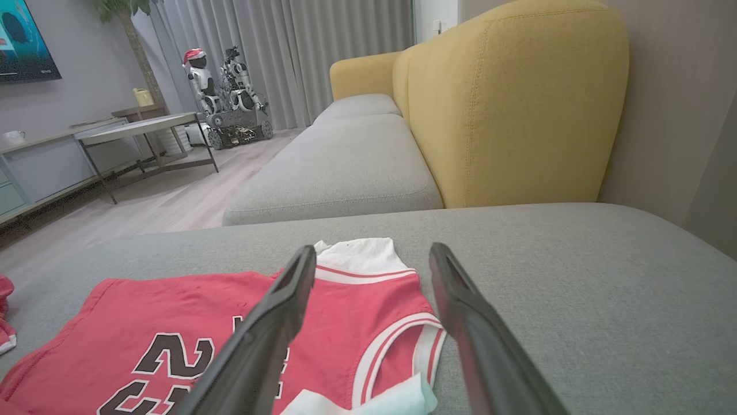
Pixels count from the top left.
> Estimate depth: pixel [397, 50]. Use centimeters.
The camera is 333.5 cm from pixel [397, 50].
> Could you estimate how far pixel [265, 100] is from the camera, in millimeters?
Looks like 3342 mm.
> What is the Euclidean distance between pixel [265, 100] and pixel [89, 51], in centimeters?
I get 161.8 cm.
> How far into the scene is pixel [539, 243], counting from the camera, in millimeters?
The camera is 362 mm from pixel [539, 243].
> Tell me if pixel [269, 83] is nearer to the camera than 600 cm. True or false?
True
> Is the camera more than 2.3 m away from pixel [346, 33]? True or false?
True
